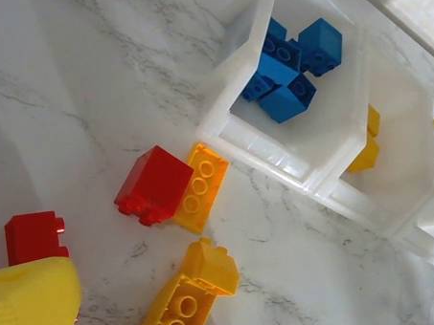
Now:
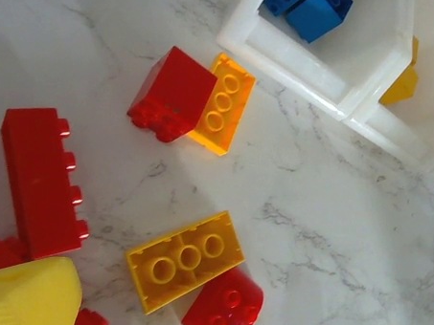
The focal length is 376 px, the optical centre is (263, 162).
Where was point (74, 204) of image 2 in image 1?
hidden
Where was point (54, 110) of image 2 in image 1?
[52, 212]
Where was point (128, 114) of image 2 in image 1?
[115, 202]
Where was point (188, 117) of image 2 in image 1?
[167, 206]
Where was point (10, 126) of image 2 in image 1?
[14, 228]
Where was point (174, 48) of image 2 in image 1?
[156, 147]
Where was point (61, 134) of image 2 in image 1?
[58, 231]
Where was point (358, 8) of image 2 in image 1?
[321, 95]
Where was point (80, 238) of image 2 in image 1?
hidden
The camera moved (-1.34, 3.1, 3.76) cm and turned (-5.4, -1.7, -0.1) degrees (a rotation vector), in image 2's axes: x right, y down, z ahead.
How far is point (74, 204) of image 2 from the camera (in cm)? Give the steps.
Match in image 1: hidden, so can't triangulate
Depth by eye ≈ 16.3 cm
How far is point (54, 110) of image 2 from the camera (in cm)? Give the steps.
Match in image 1: (52, 212)
Lens distortion: small
Corrected for the turn = (52, 212) rotated by (5.4, 1.7, 0.1) degrees = (68, 175)
Disparity in y = 175 − 110 = 65 px
Pixels from centre = 175 − 162 = 13 px
Depth = (focal length × move down − pixels from centre × move ahead) / disparity = (376 × 3.1 − 13 × 3.76) / 65 = (1165.6 − 48.88) / 65 = 1116.72 / 65 = 17.2 cm
